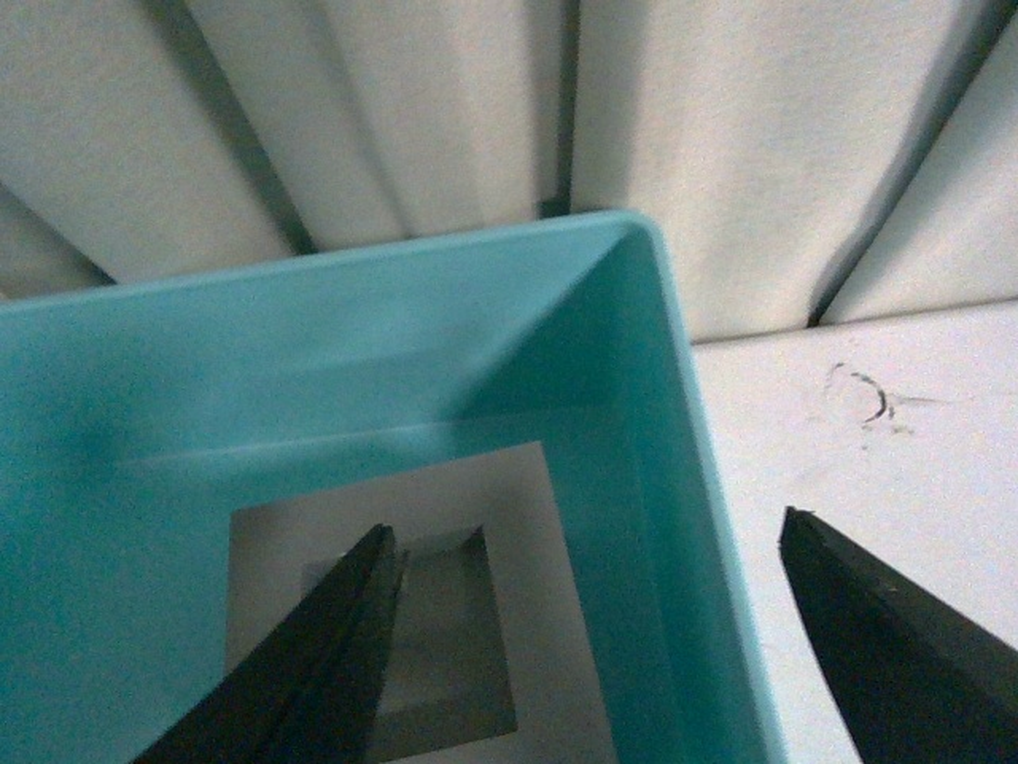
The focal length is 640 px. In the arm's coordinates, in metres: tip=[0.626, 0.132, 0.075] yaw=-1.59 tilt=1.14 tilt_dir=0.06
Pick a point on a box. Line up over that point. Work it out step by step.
Box: at (170, 405)
Spot straight below the gripper: (584, 630)
Gap right in the picture ~ -0.163 m
Gap up in the picture ~ 0.100 m
Picture right, in the arm's axes = (cos(yaw), sin(yaw)) = (cos(-1.59), sin(-1.59)) = (-0.019, -1.000)
Picture up, in the arm's axes = (-sin(yaw), cos(yaw)) = (1.000, -0.019)
Move = gap right * picture right + gap up * picture up = -0.163 * (-0.019, -1.000) + 0.100 * (1.000, -0.019) = (0.103, 0.161) m
Goal = tip + move = (0.626, 0.132) + (0.103, 0.161) = (0.729, 0.293) m
Distance to move = sqrt(0.103**2 + 0.161**2) = 0.191 m
Lined up before moving (within 0.02 m)? 0.191 >= 0.02, so no
